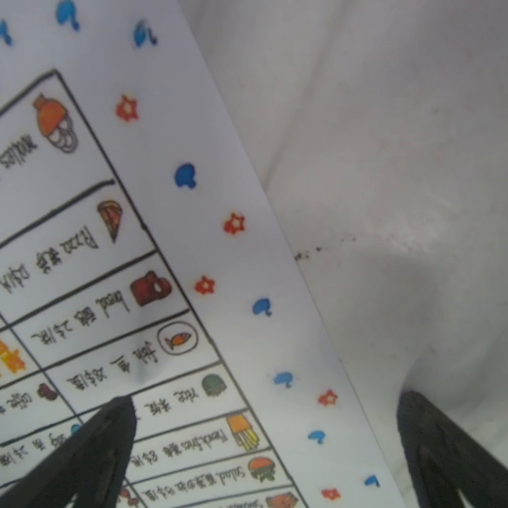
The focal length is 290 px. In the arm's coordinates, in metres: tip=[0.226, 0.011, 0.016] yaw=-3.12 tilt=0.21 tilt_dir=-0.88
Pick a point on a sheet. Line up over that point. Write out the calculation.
Sheet: at (81, 269)
Spot straight below the gripper: (268, 393)
Gap right in the image: about -0.064 m
Gap up in the image: about 0.041 m
Image right, in the arm's axes = (cos(yaw), sin(yaw)) = (cos(-3.12), sin(-3.12)) = (-1.000, -0.022)
Image up, in the arm's axes = (-sin(yaw), cos(yaw)) = (0.022, -1.000)
Move = gap right * image right + gap up * image up = -0.064 * (-1.000, -0.022) + 0.041 * (0.022, -1.000) = (0.065, -0.040) m
New position = tip + move = (0.226, 0.011) + (0.065, -0.040) = (0.291, -0.029) m
Length of the move = sqrt(0.065^2 + (-0.040)^2) = 0.076 m
Lined up already (within 0.02 m)? 0.076 >= 0.02, so no
